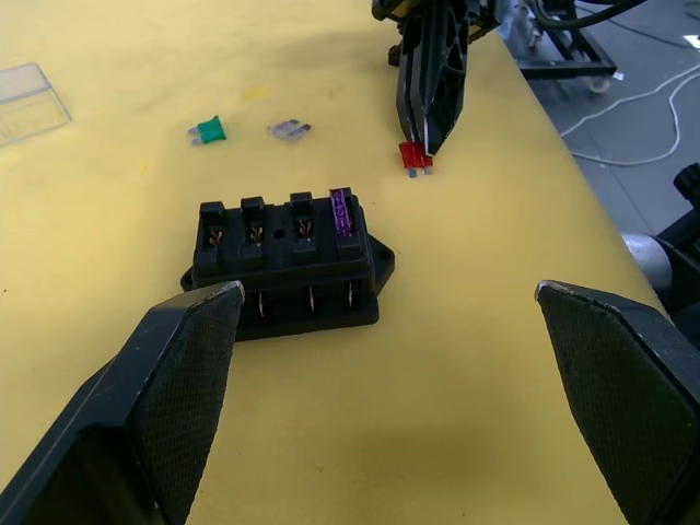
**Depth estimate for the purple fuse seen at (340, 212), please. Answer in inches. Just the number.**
5.8

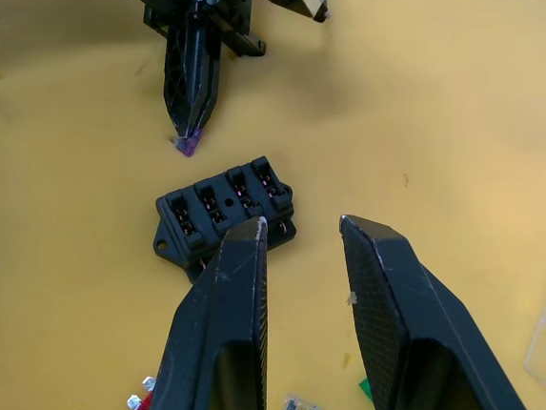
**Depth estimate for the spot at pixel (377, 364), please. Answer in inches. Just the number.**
2.9

